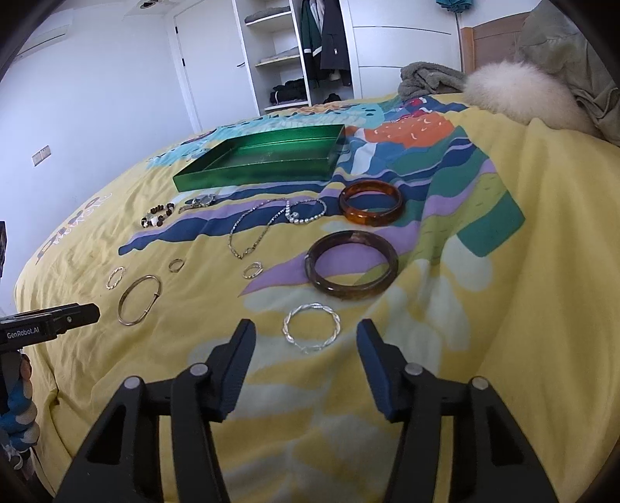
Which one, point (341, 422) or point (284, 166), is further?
point (284, 166)

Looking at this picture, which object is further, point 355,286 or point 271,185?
point 271,185

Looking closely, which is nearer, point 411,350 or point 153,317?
point 411,350

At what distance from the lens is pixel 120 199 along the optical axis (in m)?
0.51

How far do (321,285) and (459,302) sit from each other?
3.95 inches

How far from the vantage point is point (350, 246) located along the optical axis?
0.691 feet

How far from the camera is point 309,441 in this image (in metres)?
0.09

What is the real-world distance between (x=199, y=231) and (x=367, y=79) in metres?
1.50

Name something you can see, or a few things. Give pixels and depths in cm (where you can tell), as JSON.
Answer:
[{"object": "twisted silver hoop", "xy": [311, 327]}, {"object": "green tray", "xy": [256, 174], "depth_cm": 34.4}]

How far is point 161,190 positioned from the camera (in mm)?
441

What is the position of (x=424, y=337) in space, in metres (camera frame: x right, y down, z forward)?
(0.071, 0.046, 0.125)

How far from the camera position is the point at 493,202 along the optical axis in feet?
0.47

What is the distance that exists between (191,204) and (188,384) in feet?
1.12

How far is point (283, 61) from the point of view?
1.32m

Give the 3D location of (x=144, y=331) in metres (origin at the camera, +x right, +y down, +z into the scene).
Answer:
(-0.156, 0.069, 0.184)

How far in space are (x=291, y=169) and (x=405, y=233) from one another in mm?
194

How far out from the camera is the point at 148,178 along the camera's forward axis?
1.791 feet

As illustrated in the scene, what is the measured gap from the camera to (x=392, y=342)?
135 mm
